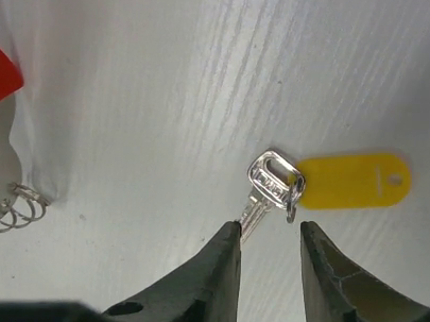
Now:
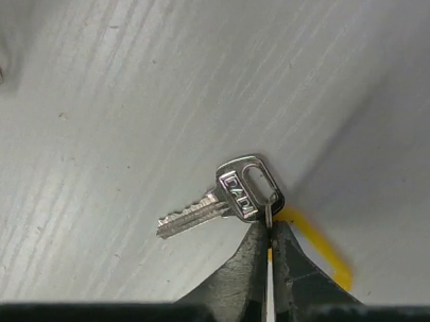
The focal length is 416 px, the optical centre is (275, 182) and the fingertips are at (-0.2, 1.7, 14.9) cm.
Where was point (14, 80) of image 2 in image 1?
[61, 199]
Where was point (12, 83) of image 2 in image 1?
[59, 200]
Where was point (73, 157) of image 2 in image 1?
[93, 241]
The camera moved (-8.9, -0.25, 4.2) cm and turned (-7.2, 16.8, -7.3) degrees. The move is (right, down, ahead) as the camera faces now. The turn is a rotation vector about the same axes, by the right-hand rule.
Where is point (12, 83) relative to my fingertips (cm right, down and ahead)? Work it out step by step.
Match in image 1: (59, 200)
Lens distortion: small
With the camera's turn undone = (59, 200) rotated by (7.2, -16.8, 7.3) degrees = (-130, 102)
Disparity in x = -130 - 12 = -142 px
Pixels from centre = -130 - 275 = -405 px
Depth = (focal length · move right - pixels from centre · move ahead) / disparity = (416 · (-8.9) - (-405) · 4.2) / (-142) = (-3702.4 - (-1701)) / (-142) = -2001.4 / (-142) = 14.1 cm
Right of the camera ≈ -9.1 cm
Down from the camera ≈ -3.4 cm
From the fingertips = (right, down, depth) - fingertips = (-9.1, -3.4, 14.1) - (-0.2, 1.7, 14.9) = (-8.9, -5.1, -0.8) cm
Between the fingers? no
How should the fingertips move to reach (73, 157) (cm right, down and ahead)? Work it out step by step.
Match in image 1: (93, 241)
Lens distortion: small
With the camera's turn undone = (93, 241) rotated by (7.2, -16.8, 7.3) degrees = (-81, 158)
Disparity in x = -81 - 73 = -154 px
Pixels from centre = -81 - 275 = -356 px
Depth = (focal length · move right - pixels from centre · move ahead) / disparity = (416 · (-8.9) - (-356) · 4.2) / (-154) = (-3702.4 - (-1495.2)) / (-154) = -2207.2 / (-154) = 14.3 cm
Right of the camera = (x - centre x) · depth / focal length = (73 - 275) · 14.3 / 416 = -6.9 cm
Down from the camera = (y - centre y) · depth / focal length = (157 - 182) · 14.3 / 416 = -0.9 cm
From the fingertips = (right, down, depth) - fingertips = (-6.9, -0.9, 14.3) - (-0.2, 1.7, 14.9) = (-6.7, -2.6, -0.6) cm
Between the fingers? no
